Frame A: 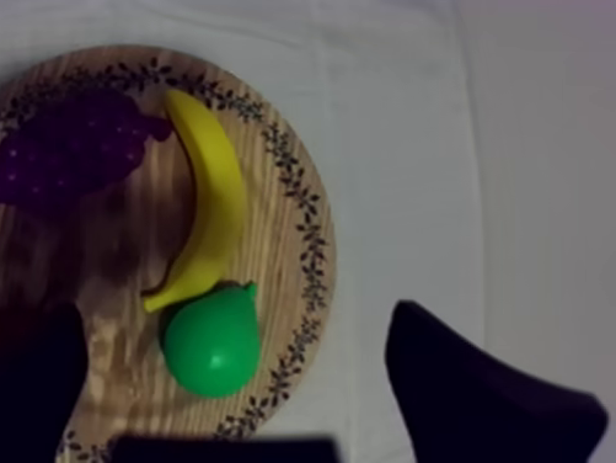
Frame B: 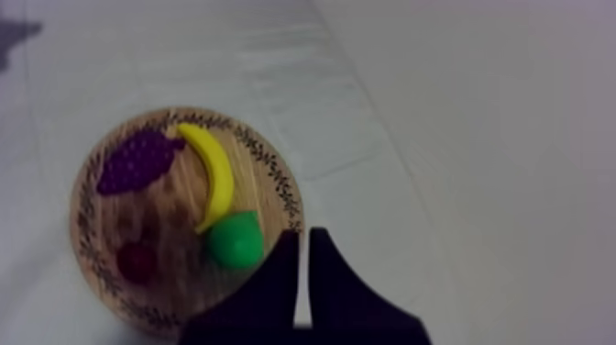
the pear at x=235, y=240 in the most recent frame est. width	2.5 in.
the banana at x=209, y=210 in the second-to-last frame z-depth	12.0 in.
